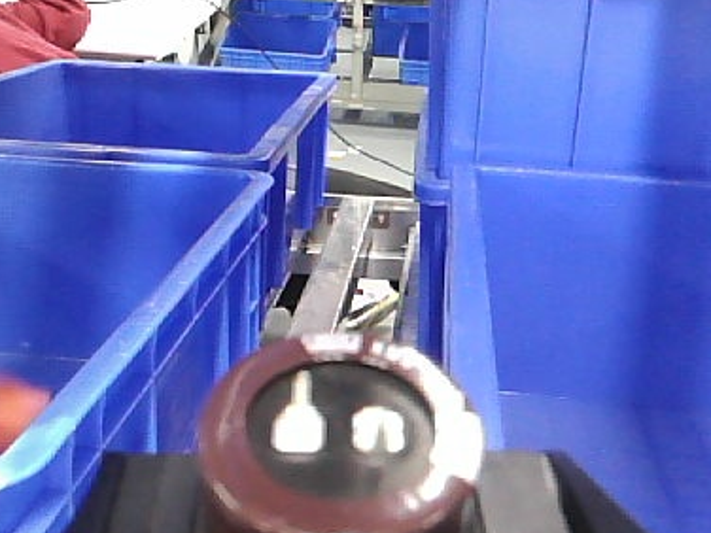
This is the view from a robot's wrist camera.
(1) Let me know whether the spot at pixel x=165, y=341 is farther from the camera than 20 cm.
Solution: Yes.
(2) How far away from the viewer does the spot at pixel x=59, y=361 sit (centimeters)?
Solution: 69.3
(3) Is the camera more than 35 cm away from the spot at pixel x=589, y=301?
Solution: Yes.
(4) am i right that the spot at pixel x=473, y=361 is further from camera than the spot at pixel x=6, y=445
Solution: No.
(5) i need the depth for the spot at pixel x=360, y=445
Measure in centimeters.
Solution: 9.8
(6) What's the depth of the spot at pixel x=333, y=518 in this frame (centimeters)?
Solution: 9.1
